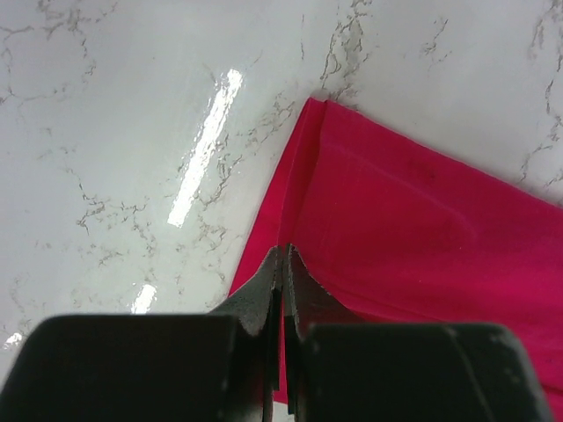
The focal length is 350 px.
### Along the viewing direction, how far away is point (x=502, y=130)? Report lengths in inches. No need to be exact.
Approximately 8 inches.

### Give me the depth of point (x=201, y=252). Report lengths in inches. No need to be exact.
Approximately 9 inches.

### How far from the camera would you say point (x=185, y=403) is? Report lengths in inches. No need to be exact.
Approximately 1 inch.

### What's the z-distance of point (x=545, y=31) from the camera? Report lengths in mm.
Approximately 176 millimeters.

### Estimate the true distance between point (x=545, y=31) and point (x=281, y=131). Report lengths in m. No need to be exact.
Approximately 0.15 meters.

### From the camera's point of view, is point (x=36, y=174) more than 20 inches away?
No.

